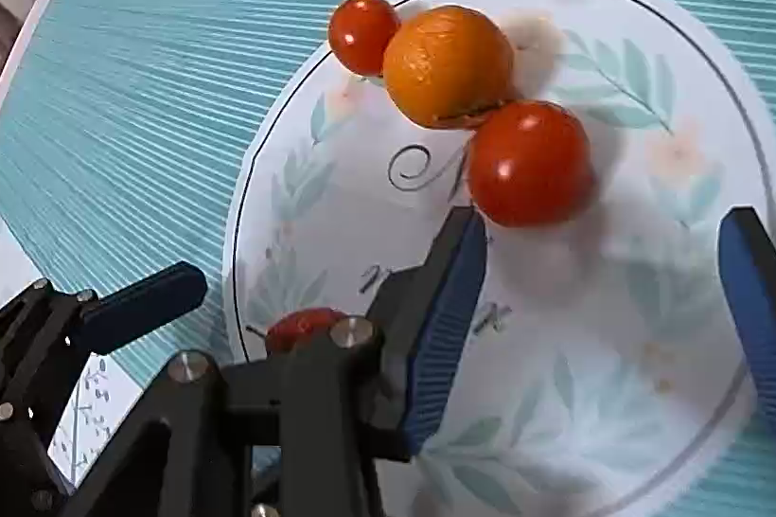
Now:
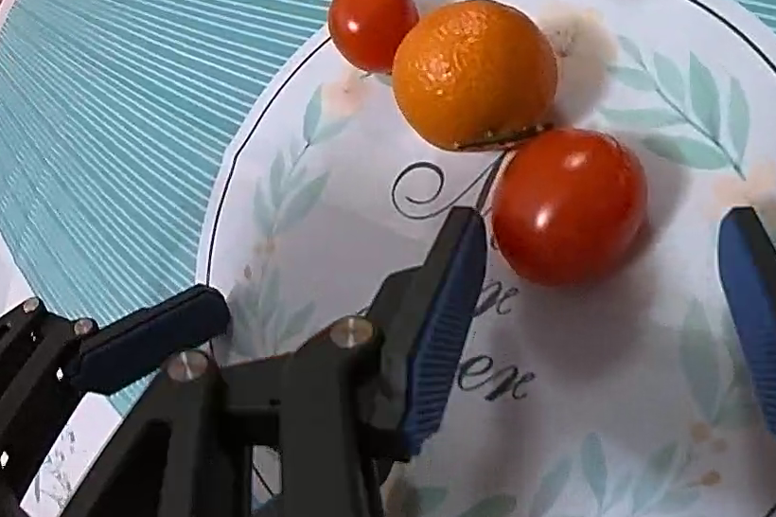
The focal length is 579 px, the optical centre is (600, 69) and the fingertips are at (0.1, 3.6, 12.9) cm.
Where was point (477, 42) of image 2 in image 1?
[447, 37]
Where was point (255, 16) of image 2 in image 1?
[260, 40]
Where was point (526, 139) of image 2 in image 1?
[491, 112]
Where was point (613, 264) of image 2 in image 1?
[568, 209]
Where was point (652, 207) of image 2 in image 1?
[596, 161]
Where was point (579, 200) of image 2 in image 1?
[536, 156]
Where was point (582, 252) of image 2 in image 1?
[541, 199]
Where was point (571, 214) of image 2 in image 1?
[529, 168]
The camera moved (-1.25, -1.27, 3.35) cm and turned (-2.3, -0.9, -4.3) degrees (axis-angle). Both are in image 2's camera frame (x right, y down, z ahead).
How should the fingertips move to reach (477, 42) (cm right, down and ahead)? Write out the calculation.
Same point in image 1: (447, 37)
Lens distortion: small
Corrected for the turn = (447, 37) rotated by (2.3, 0.9, 4.3) degrees = (460, 3)
Parallax in y = 3 - 42 = -39 px
Pixels from centre = 3 - 69 = -66 px
Depth = (focal length * move down - pixels from centre * move ahead) / parallax = (579 * (-1.27) - (-66) * 3.35) / (-39) = (-735.33 - (-221.1)) / (-39) = -514.23 / (-39) = 13.2 cm
Right of the camera = (x - centre x) * depth / focal length = (477 - 600) * 13.2 / 579 = -2.8 cm
Down from the camera = (y - centre y) * depth / focal length = (42 - 69) * 13.2 / 579 = -0.6 cm
Offset = (right, down, depth) - fingertips = (-2.8, -0.6, 13.2) - (0.1, 3.6, 12.9) = (-2.9, -4.2, 0.3) cm
Would closing now pinch that exact spot? no
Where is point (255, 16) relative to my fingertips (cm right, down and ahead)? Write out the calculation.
Same point in image 1: (260, 40)
Lens distortion: large, but it has little effect on this depth
Corrected for the turn = (260, 40) rotated by (2.3, 0.9, 4.3) degrees = (275, -8)
Parallax in y = -8 - 16 = -24 px
Pixels from centre = -8 - 69 = -77 px
Depth = (focal length * move down - pixels from centre * move ahead) / parallax = (579 * (-1.27) - (-77) * 3.35) / (-24) = (-735.33 - (-257.95)) / (-24) = -477.38 / (-24) = 19.9 cm
Right of the camera ~ -13.7 cm
Down from the camera ~ -2.1 cm
Offset = (right, down, depth) - fingertips = (-13.7, -2.1, 19.9) - (0.1, 3.6, 12.9) = (-13.8, -5.7, 7.0) cm
Would closing now pinch that exact spot? no
